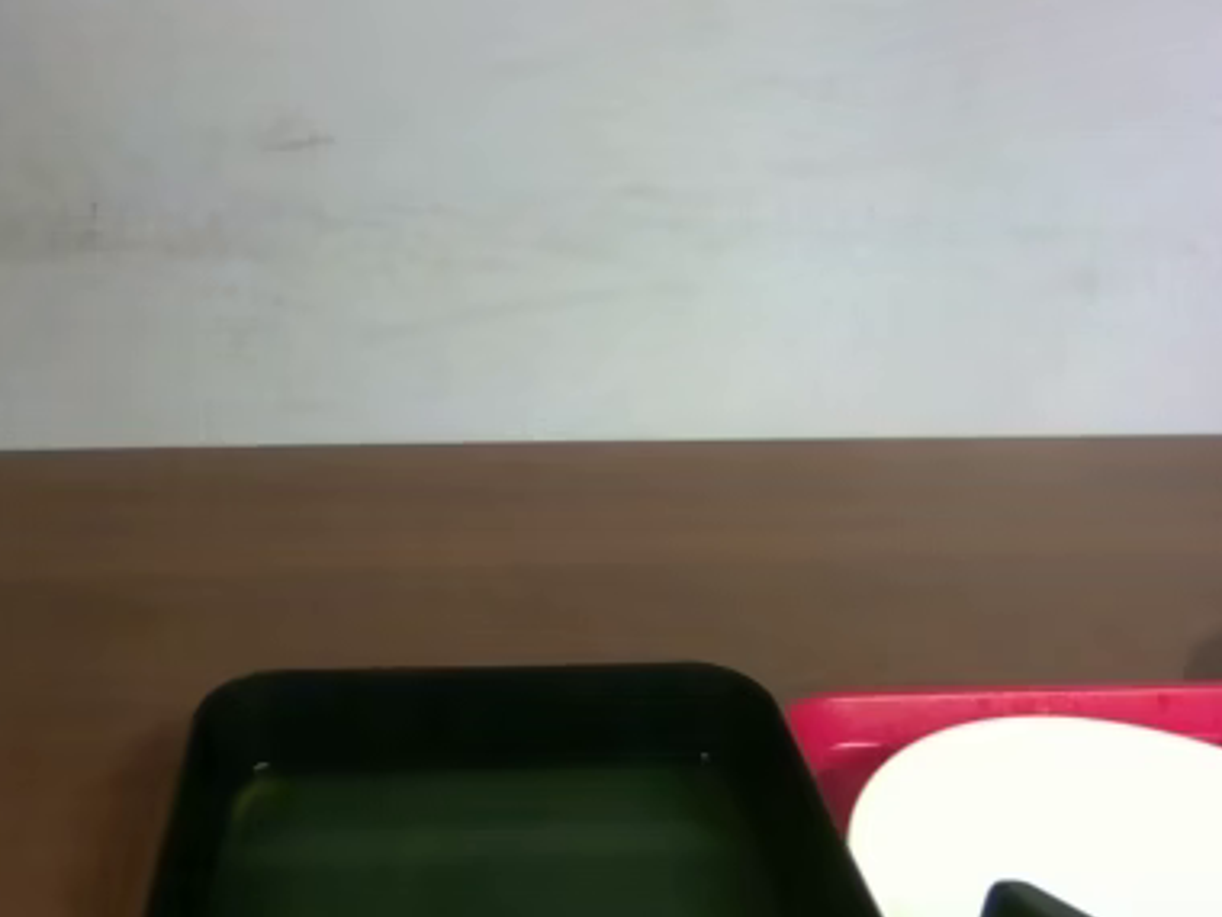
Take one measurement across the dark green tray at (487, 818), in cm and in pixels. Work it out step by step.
Actual size ≈ 18.7 cm
Edges: (152, 910), (873, 910)
Apparent size = 873 − 152 = 721 px
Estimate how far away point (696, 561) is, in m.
0.503
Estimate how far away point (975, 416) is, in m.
0.641
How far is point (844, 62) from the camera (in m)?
0.538
